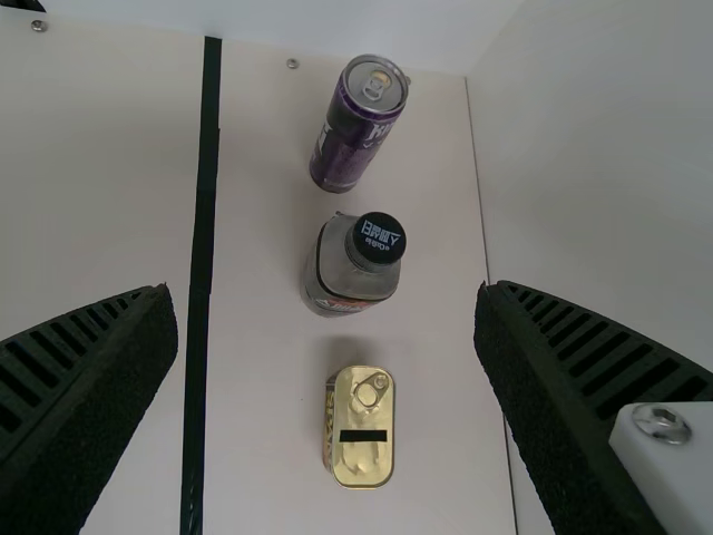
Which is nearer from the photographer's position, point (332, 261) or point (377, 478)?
point (332, 261)

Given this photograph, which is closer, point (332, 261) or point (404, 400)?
point (332, 261)

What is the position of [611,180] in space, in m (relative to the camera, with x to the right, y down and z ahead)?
(0.205, -0.070, 0.351)

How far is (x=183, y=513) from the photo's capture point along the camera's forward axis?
36.6 centimetres

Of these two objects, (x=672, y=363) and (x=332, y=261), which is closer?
(x=672, y=363)

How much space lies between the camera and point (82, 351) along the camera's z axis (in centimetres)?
8.5

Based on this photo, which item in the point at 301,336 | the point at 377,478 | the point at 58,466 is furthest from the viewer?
the point at 301,336

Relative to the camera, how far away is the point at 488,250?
0.510 m

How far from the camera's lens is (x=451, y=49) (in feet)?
1.718

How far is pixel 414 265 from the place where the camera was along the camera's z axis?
1.581 feet

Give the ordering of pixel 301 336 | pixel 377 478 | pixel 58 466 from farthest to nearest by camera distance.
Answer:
pixel 301 336 → pixel 377 478 → pixel 58 466

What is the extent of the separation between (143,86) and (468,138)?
0.375 m

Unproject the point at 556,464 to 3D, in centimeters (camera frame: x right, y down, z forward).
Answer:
(3.3, 3.3, 7.2)

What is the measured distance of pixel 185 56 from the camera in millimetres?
473

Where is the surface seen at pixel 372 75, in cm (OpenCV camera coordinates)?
(1.2, -15.2, 34.7)

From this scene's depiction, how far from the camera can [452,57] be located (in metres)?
0.536

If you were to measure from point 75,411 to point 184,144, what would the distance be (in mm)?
427

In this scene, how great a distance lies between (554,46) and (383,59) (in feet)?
0.599

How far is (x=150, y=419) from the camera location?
0.377m

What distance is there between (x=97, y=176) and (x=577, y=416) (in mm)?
463

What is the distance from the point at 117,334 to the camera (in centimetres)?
8.9

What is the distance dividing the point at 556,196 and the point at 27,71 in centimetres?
52.5

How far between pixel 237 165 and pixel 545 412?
1.420 ft
